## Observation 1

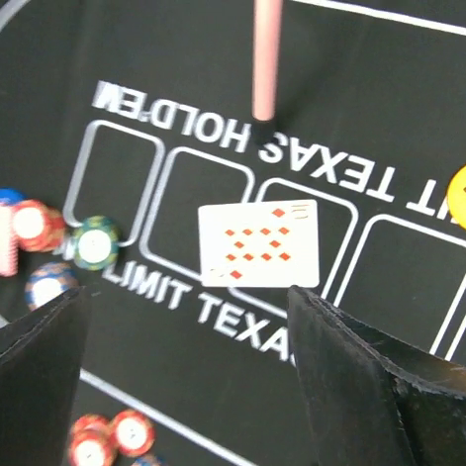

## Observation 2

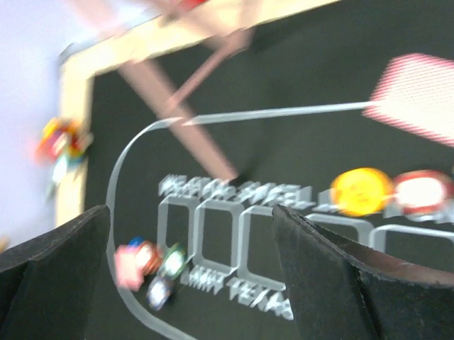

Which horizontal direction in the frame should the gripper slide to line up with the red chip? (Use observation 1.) left
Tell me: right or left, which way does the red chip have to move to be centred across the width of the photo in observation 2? left
